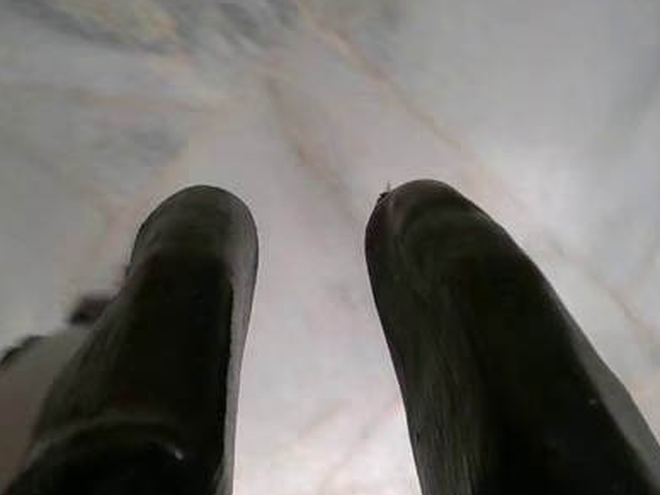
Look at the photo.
The z-distance from the camera to the spot at pixel (x=359, y=130) is 61 cm.
The estimated depth of the spot at pixel (x=638, y=34) from the camera is 65 cm.
The spot at pixel (x=628, y=7) lies at roughly 65 cm from the camera.
The direct distance between the spot at pixel (x=359, y=130) and the spot at pixel (x=548, y=29) works out to 19 cm.
From the look of it, the spot at pixel (x=128, y=94) is 58 cm from the camera.
